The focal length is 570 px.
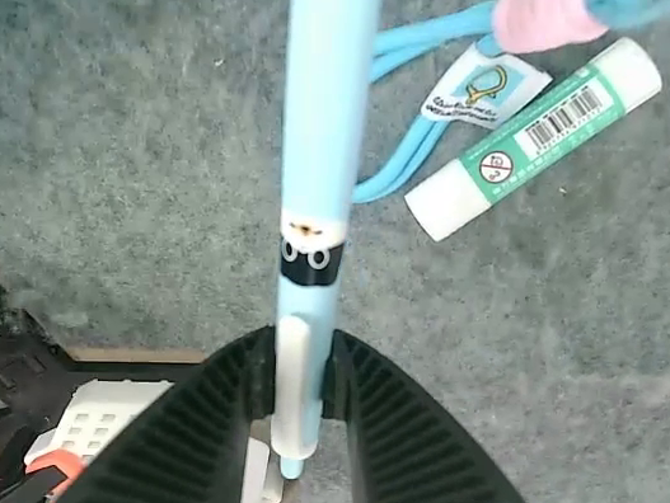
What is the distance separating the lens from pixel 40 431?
263mm

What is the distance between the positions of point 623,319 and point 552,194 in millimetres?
63

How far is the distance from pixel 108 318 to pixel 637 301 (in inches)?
8.19

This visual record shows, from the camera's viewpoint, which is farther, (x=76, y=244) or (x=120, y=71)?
(x=76, y=244)

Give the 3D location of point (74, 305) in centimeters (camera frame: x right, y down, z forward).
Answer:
(-10.4, 2.2, 23.1)

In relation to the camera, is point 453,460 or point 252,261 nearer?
point 453,460

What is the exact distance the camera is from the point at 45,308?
0.232 m

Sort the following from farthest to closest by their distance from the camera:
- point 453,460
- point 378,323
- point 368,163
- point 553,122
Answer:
point 378,323
point 368,163
point 553,122
point 453,460

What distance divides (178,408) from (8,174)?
148 millimetres

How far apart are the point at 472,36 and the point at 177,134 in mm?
101

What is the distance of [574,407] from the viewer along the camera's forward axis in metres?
0.243

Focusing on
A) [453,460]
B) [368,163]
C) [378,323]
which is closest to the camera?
[453,460]

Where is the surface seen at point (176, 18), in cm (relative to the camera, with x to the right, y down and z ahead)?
(-4.9, -7.2, 18.0)

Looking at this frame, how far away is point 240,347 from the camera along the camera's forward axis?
0.395 ft

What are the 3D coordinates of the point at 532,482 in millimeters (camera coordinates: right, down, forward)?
(91, 107, 264)

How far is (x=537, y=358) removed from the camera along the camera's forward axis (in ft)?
0.763

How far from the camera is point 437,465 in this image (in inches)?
3.57

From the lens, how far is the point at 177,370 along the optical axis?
24.3 centimetres

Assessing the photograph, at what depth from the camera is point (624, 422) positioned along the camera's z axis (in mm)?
246

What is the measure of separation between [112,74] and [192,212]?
0.053m

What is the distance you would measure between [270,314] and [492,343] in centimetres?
9.0

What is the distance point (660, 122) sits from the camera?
18.9 cm

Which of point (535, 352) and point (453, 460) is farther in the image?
point (535, 352)
